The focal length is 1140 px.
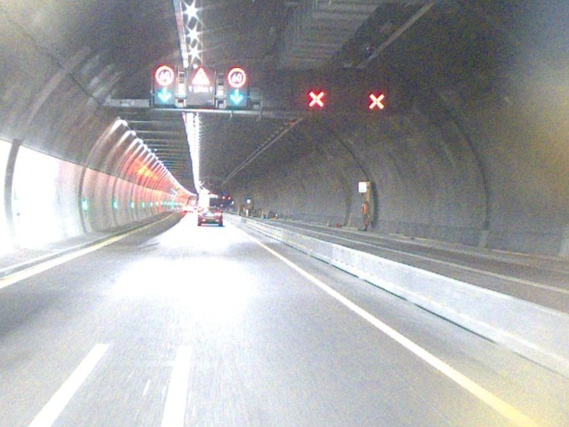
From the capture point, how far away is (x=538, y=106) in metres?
34.5

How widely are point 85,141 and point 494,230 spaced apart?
17702 millimetres

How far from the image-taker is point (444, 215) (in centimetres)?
5270

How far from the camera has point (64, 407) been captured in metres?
8.57

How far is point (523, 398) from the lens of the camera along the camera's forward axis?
941 centimetres

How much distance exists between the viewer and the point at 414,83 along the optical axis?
45.3m

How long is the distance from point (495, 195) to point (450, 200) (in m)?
7.99

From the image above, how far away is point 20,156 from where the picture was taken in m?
34.8

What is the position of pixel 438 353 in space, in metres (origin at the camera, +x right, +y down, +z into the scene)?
(1.64, 1.42, 12.30)

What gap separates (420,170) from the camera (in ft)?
186

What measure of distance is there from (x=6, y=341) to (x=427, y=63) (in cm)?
2997

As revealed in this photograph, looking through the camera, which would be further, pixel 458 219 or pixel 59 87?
pixel 458 219

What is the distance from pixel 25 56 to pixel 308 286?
1008 cm

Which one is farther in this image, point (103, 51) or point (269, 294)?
point (103, 51)

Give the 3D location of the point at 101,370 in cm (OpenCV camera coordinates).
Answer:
(-168, 138, 1045)

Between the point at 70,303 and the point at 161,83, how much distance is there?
28.4 metres

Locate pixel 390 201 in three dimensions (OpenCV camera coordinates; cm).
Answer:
(621, -71, 6764)

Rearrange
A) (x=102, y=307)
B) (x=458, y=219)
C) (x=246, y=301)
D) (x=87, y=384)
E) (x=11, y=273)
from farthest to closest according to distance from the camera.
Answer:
(x=458, y=219)
(x=11, y=273)
(x=246, y=301)
(x=102, y=307)
(x=87, y=384)

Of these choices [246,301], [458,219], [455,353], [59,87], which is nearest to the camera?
[455,353]

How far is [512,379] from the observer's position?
34.3ft

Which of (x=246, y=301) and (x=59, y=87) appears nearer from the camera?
(x=246, y=301)

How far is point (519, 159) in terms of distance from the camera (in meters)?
39.4

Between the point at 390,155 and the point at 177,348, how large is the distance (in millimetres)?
50247
